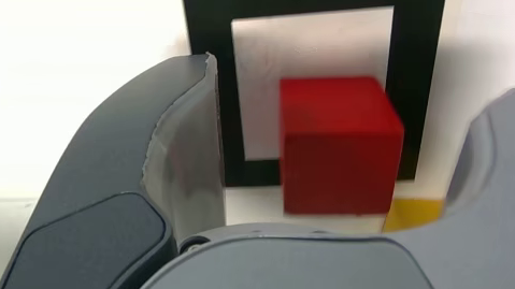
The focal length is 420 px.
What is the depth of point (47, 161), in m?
0.211
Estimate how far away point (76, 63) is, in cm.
18.0
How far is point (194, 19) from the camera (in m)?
0.165
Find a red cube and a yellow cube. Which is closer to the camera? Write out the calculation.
Red cube: at (340, 143), depth ~ 14.3 cm
Yellow cube: at (414, 214), depth ~ 20.4 cm
Comparison: 14.3 < 20.4
Closer to the camera: red cube
